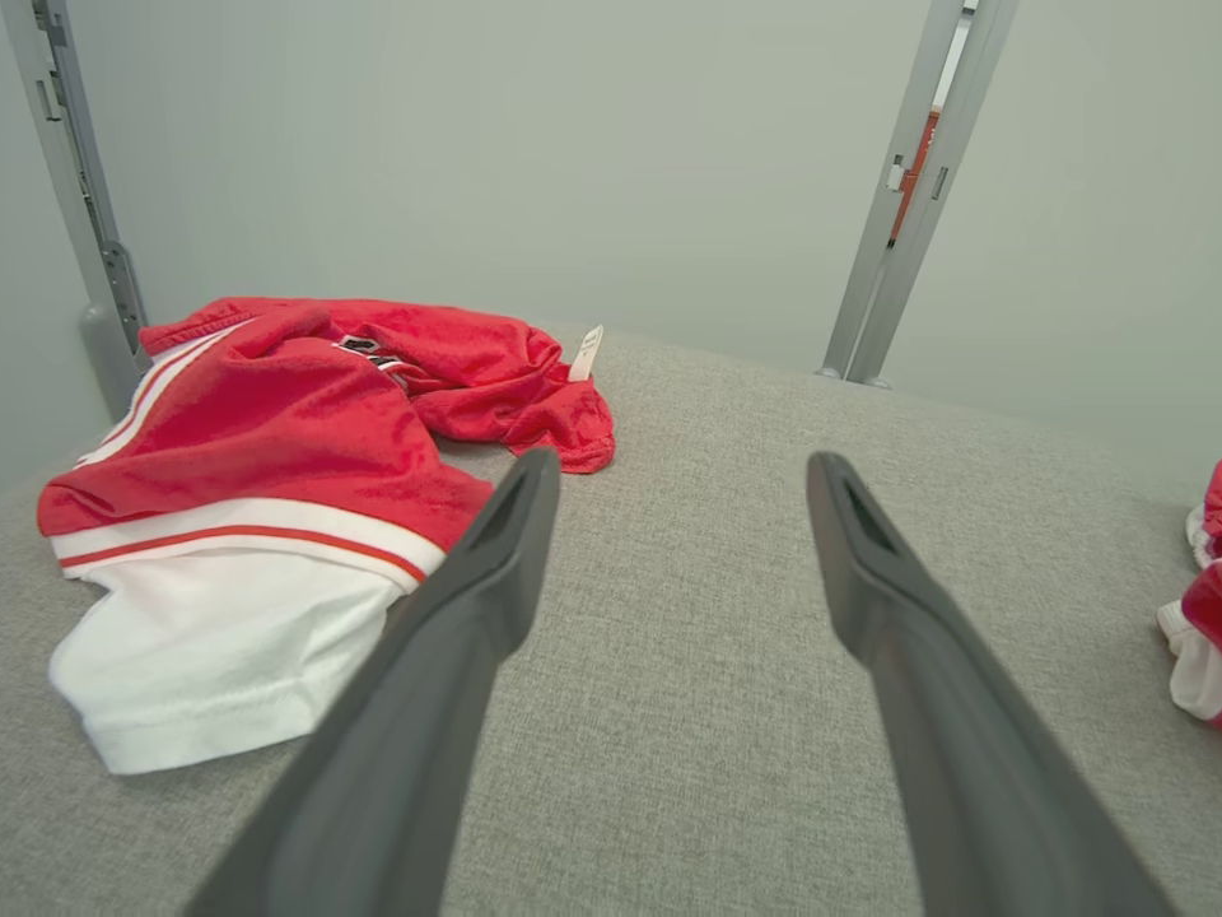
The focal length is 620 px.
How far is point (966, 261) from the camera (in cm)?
73.0
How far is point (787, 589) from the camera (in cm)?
27.0
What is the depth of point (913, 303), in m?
0.76
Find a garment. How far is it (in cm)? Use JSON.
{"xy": [264, 507], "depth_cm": 22.7}
